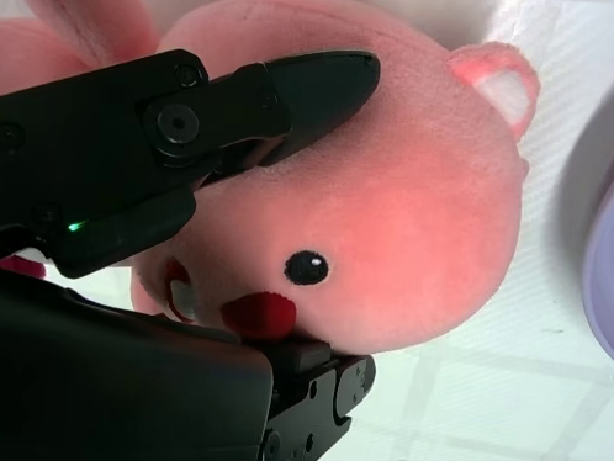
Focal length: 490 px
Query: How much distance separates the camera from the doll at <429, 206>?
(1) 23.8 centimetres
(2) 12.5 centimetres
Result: 2
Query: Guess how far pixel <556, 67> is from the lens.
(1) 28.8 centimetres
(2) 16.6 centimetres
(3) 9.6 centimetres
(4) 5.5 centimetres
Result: 2
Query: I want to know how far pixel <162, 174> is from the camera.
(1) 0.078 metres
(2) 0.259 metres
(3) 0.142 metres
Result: 1
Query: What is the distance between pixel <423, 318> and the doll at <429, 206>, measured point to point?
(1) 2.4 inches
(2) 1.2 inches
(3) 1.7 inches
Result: 2
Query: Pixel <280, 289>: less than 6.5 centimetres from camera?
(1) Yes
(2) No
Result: 2
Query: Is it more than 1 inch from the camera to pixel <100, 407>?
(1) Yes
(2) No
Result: 1
